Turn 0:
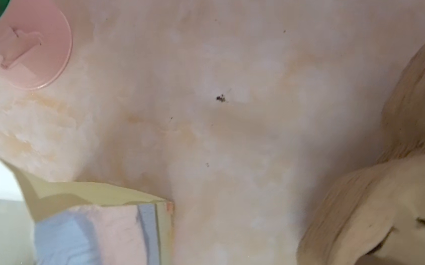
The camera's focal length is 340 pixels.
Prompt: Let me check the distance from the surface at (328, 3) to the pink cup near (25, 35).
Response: 266 millimetres

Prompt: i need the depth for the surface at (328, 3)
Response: 360 millimetres

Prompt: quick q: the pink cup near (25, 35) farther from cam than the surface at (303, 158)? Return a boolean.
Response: false

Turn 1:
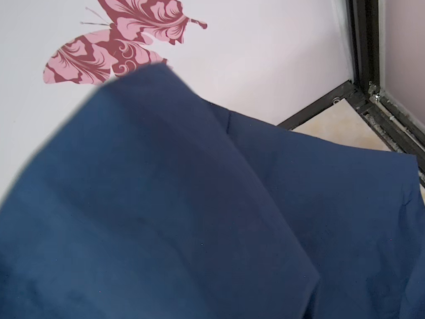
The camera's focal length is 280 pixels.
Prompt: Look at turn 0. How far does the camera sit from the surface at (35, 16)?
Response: 263 millimetres

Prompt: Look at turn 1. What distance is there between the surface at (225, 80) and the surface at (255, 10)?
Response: 93 millimetres

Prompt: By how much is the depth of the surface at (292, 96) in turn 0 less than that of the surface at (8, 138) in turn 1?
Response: 59 millimetres

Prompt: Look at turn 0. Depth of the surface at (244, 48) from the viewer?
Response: 350 millimetres

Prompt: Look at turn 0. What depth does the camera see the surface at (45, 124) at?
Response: 330 millimetres

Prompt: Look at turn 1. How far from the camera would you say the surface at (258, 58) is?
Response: 394 millimetres

